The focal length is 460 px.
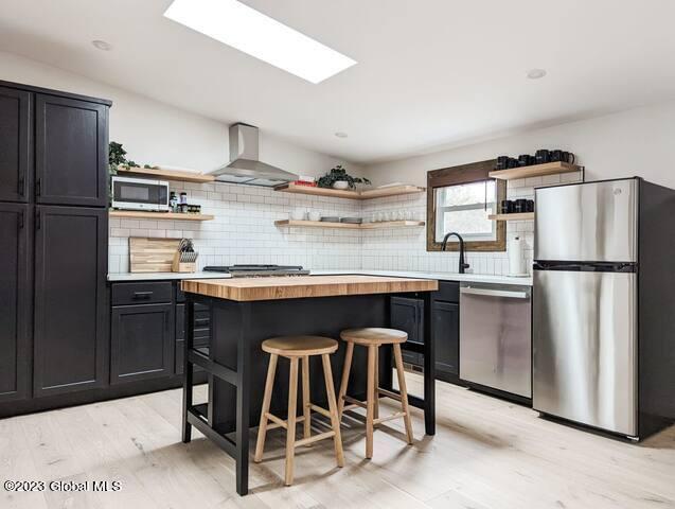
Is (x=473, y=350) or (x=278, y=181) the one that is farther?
(x=278, y=181)

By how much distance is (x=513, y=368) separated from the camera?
3.38 m

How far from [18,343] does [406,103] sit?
3.45 meters

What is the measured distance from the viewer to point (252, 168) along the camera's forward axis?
4488mm

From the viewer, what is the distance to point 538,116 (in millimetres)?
3777

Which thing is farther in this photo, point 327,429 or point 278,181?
point 278,181

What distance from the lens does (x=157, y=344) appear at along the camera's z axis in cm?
362

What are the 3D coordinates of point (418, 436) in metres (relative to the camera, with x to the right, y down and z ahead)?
(0.48, 1.08, 2.74)

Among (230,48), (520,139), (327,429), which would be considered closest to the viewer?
(327,429)

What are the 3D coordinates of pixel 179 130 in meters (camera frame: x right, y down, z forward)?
(-1.55, -1.21, 4.50)

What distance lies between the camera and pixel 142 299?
3572mm

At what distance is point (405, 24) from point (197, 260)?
288 cm

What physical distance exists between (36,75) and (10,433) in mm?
2777

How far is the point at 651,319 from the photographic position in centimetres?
285

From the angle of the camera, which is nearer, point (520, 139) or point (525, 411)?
point (525, 411)

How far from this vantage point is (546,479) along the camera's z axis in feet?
7.29

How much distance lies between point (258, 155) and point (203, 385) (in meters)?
2.37

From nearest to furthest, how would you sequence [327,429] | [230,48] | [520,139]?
[327,429]
[230,48]
[520,139]

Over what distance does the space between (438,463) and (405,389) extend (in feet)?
1.40

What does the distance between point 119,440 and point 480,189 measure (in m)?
3.78

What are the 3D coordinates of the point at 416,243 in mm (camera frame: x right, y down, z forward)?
(897, -126, 5180)

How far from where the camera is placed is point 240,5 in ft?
10.1

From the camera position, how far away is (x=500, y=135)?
4.30 m
